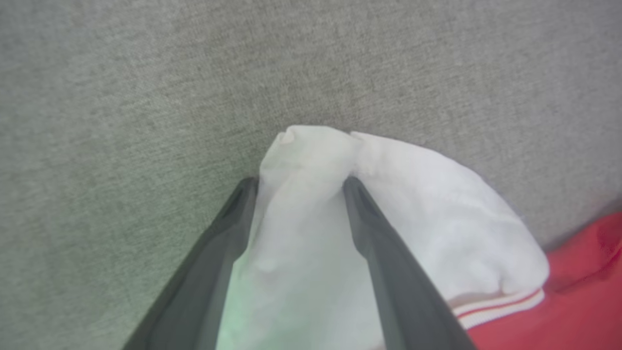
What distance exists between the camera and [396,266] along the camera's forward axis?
7.0cm

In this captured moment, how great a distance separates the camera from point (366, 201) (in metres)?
0.093

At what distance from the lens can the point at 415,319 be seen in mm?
55

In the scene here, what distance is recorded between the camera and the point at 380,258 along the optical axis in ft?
0.241
